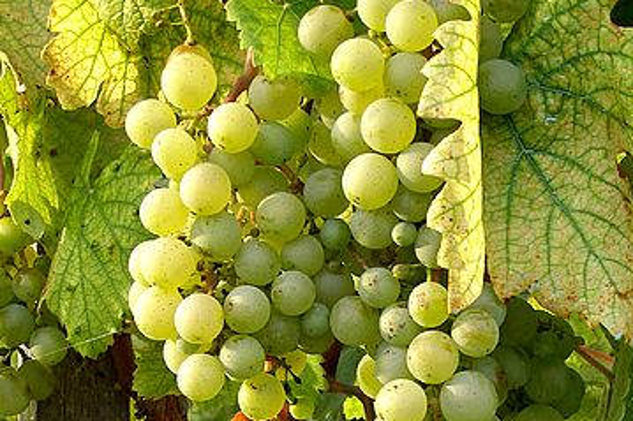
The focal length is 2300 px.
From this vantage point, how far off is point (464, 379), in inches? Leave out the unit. 23.5
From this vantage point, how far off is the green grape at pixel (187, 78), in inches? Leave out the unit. 24.8
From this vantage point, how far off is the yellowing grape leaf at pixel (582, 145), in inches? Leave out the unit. 23.5
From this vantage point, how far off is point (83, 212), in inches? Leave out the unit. 26.6
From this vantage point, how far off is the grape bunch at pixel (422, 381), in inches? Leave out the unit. 23.5
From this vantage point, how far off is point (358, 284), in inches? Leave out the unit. 24.2
